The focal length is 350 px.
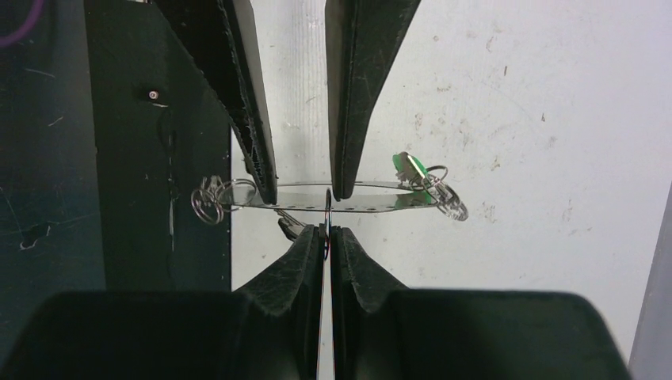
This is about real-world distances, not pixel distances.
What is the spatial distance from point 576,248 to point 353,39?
610mm

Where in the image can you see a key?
(288, 226)

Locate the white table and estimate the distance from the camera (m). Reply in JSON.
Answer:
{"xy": [515, 119], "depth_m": 0.468}

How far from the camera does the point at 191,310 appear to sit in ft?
0.106

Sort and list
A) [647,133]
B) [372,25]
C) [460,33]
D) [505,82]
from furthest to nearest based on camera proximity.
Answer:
1. [647,133]
2. [505,82]
3. [460,33]
4. [372,25]

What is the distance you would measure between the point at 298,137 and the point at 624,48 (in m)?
0.493

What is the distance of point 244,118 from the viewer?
101 mm

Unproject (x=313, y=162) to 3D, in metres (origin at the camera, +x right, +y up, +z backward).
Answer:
(-0.024, 0.032, -0.410)

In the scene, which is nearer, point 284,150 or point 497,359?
point 497,359

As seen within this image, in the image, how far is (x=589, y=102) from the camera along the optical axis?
495 mm

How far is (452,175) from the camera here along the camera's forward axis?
461mm

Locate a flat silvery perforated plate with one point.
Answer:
(380,198)

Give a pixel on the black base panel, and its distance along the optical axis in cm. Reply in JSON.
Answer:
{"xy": [158, 119], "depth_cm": 35.8}

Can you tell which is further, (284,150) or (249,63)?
(284,150)

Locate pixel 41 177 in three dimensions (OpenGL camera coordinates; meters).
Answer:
(-0.294, 0.012, -0.343)

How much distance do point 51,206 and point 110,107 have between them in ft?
0.392

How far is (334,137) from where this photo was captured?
0.114 meters

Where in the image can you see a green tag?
[409, 168]

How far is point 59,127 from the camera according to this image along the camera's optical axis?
0.338 metres

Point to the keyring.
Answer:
(327, 207)

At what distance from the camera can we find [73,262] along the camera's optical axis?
0.364 metres

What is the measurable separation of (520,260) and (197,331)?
57.7 cm

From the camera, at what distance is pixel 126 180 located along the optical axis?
361mm
